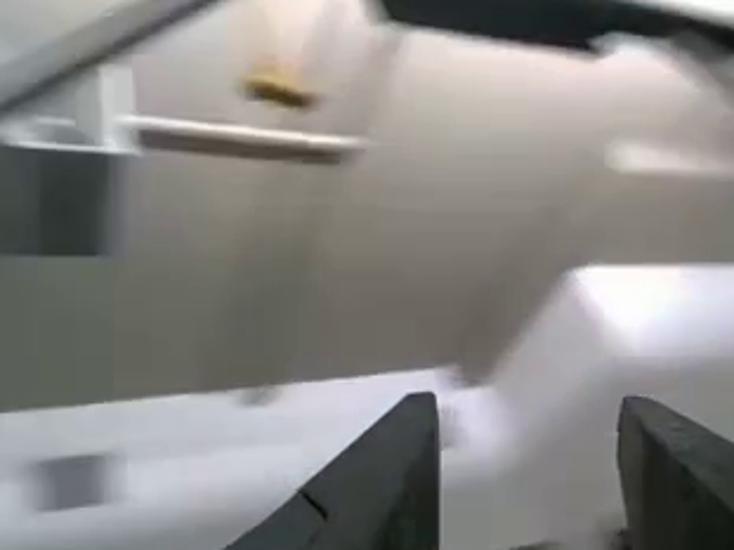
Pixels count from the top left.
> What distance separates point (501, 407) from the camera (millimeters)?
Point (501, 407) sits about 3597 mm away.
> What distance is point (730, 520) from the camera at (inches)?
Somewhere near 2.6 in.
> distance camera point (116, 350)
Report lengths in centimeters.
321.9 cm from the camera.
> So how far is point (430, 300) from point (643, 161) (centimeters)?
That's roughly 107.6 cm.
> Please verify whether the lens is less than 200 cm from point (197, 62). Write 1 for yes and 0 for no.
0
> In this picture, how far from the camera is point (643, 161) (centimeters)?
About 298.2 cm.
